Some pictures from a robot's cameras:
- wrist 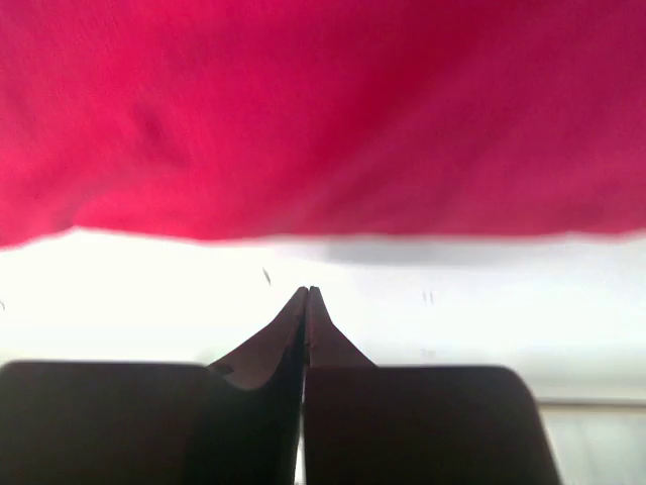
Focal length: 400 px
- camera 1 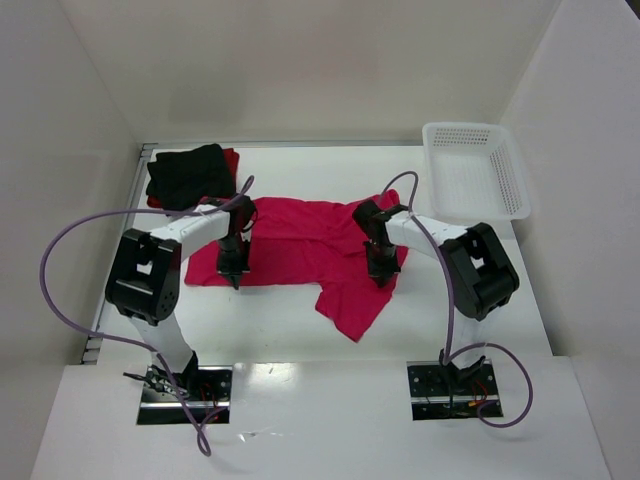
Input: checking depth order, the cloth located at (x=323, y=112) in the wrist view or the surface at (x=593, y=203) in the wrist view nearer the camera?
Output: the cloth located at (x=323, y=112) in the wrist view
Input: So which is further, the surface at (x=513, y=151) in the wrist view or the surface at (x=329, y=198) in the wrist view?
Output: the surface at (x=329, y=198) in the wrist view
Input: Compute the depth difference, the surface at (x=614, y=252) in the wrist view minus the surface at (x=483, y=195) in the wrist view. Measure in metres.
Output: 0.025 metres
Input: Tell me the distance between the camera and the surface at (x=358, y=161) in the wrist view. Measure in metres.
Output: 0.124 metres
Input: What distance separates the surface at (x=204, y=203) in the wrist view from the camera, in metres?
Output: 0.141 metres
